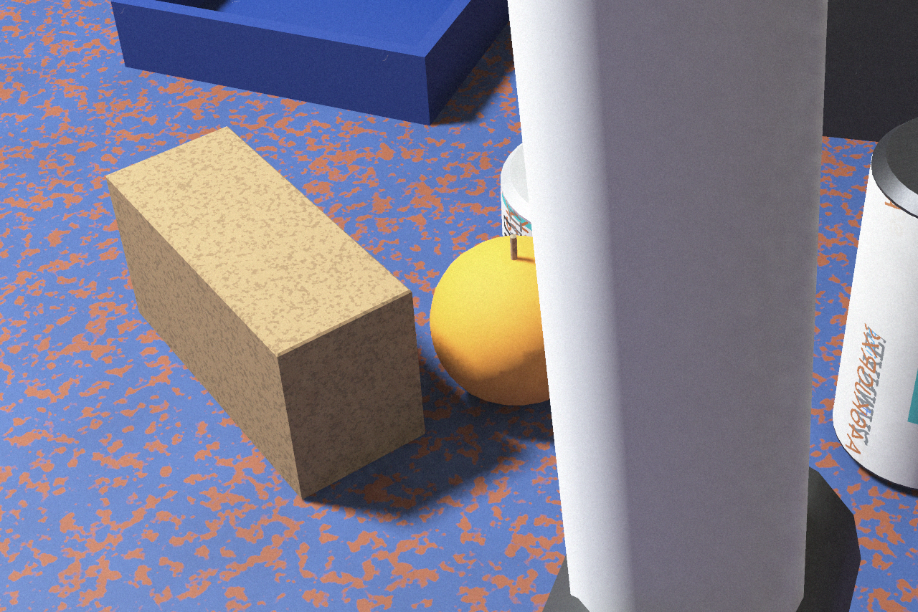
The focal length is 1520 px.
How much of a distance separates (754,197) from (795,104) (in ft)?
0.057

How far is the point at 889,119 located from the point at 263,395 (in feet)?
1.077

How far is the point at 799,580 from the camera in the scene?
34.7 centimetres

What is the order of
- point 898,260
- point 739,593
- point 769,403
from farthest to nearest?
1. point 898,260
2. point 739,593
3. point 769,403

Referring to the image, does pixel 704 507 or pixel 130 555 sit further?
pixel 130 555

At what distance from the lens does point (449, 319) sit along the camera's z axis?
0.550 metres

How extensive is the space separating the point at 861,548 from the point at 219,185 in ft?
0.879

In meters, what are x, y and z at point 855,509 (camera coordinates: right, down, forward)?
(0.139, 0.071, 0.530)

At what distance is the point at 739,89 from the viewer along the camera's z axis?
0.813ft

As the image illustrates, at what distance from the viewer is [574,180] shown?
0.266m

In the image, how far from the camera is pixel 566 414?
1.023 feet

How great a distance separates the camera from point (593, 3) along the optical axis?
0.787 feet

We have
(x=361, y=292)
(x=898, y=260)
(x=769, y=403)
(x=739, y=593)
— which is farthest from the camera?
(x=361, y=292)

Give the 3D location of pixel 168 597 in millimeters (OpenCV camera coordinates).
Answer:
(-99, 99, 516)

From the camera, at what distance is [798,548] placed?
33.8cm

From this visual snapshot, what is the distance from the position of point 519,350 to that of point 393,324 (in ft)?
0.155

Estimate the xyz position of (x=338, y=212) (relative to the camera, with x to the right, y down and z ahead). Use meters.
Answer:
(-0.054, -0.042, 0.678)

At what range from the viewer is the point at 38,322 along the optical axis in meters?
0.630

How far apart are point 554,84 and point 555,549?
29.4cm

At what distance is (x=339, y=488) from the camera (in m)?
0.550

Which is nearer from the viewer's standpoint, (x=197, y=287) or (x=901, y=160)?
(x=901, y=160)

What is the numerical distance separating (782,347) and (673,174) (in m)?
0.052

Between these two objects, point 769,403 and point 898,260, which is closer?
point 769,403
